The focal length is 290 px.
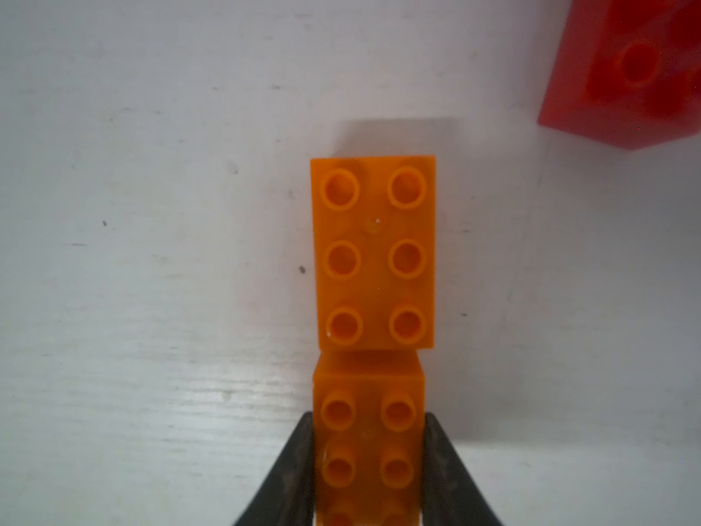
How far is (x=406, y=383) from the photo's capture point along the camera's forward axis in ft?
0.264

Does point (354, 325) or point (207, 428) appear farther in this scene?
point (207, 428)

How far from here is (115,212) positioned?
9.7 cm

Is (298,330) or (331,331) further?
(298,330)

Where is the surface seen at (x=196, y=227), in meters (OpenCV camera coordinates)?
(-0.049, -0.011, 0.096)

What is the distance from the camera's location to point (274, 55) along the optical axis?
8.7cm

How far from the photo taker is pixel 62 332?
10.4 centimetres

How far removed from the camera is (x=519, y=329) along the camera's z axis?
9.7cm

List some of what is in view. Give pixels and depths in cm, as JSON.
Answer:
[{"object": "orange lego brick", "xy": [369, 437], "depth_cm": 8.1}, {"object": "red brick", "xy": [638, 72], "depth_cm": 6.8}]

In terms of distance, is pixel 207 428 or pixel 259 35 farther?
pixel 207 428

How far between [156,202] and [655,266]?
0.161 meters

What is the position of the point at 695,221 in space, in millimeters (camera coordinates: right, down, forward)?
(110, -12, 88)

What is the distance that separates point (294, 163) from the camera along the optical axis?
0.301 ft

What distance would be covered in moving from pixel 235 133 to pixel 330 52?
3.6 centimetres

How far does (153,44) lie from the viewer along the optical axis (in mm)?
89

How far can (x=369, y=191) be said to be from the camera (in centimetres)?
7.3

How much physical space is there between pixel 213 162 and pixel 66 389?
9.1cm

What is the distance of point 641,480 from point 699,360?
45 millimetres
